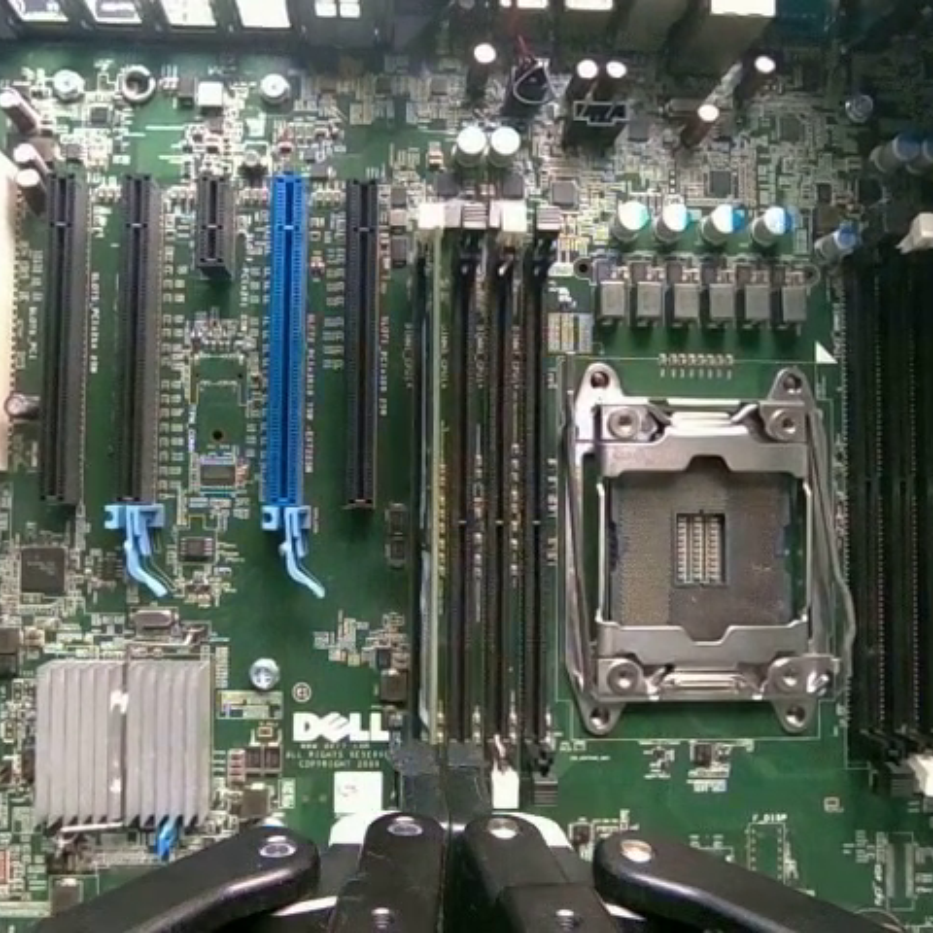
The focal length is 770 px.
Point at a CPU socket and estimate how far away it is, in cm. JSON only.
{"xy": [704, 545], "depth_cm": 21.8}
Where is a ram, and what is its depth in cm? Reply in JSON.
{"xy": [438, 486], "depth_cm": 21.2}
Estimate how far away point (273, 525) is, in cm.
20.2
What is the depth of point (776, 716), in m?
0.217
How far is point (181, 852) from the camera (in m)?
0.210
